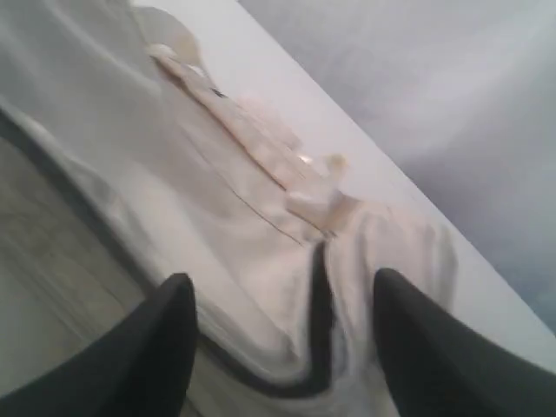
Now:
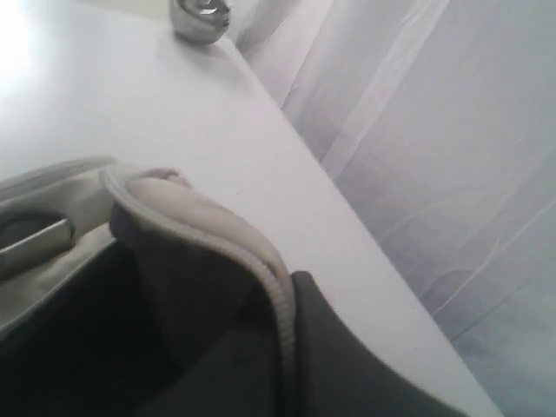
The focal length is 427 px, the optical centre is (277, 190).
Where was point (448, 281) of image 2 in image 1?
[352, 78]
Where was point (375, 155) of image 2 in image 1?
out of view
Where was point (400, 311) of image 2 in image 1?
[304, 101]
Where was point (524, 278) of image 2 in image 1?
[409, 59]
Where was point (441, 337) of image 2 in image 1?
[341, 120]
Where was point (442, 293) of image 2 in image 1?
[348, 90]
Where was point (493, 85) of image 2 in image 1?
out of view
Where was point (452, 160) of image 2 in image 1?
out of view
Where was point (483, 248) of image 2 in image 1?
[377, 39]
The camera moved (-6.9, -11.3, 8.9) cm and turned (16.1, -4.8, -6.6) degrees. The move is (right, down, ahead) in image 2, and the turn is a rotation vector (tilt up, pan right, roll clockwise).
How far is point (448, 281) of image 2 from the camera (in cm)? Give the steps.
Match in image 1: (352, 78)
Lens distortion: small
With the camera's turn undone = (352, 78) rotated by (-16.1, 4.8, 6.6) degrees = (392, 211)
Disparity in y = 211 − 281 = -70 px
Pixels from centre = 211 − 190 = 21 px
Depth = (focal length × move down − pixels from centre × move ahead) / disparity = (427 × (-11.3) − 21 × 8.9) / (-70) = (-4825.1 − 186.9) / (-70) = -5012 / (-70) = 71.6 cm
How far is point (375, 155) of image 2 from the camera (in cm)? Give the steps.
Match in image 1: out of view, so can't triangulate
Estimated depth ≈ 84.7 cm
